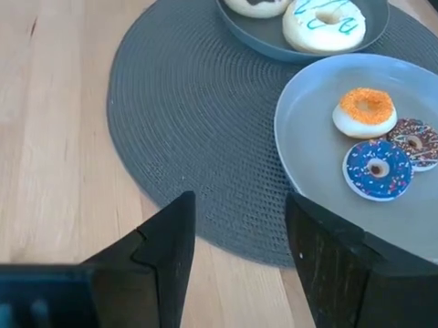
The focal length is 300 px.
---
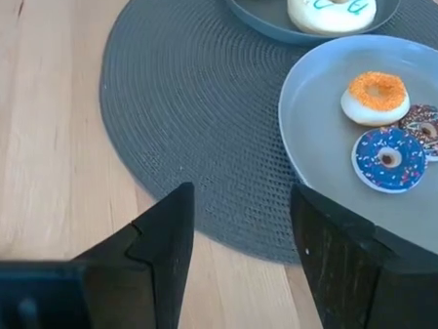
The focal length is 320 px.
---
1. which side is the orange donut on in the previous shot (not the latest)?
Right
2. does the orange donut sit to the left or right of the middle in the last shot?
Right
